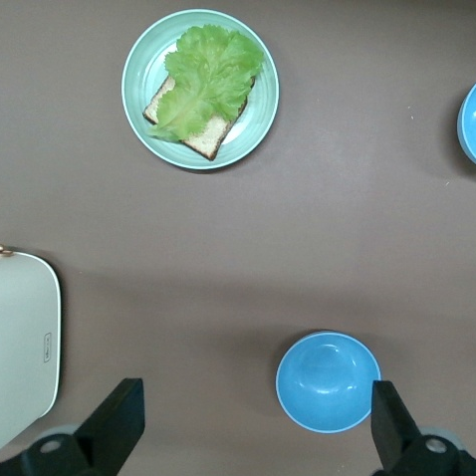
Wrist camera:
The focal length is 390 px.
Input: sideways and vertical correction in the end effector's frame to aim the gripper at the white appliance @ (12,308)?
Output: Left 29.3 cm; down 3.3 cm.
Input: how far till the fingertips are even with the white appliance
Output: 26.0 cm.
